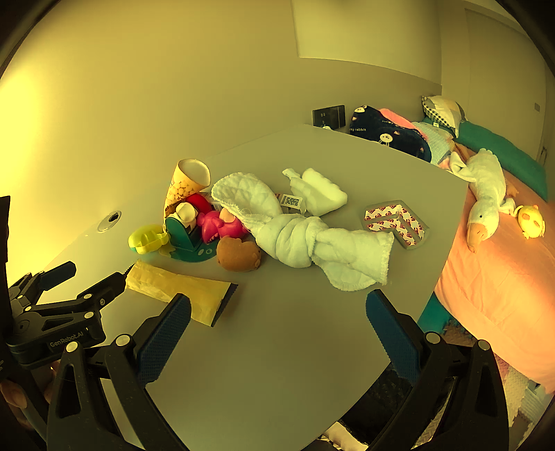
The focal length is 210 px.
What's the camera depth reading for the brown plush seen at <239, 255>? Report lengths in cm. 20.2 cm, roughly.
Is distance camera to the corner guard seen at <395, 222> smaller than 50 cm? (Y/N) Y.
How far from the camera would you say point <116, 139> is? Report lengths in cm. I'd estimate 29.4 cm.
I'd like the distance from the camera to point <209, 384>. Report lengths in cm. I'd say 13.4 cm.
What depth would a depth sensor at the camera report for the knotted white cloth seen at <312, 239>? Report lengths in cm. The knotted white cloth seen at <312, 239> sits about 17.4 cm away.
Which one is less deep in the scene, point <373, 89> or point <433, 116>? point <373, 89>
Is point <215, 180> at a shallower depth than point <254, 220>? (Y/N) N.
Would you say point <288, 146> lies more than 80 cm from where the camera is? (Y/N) N.
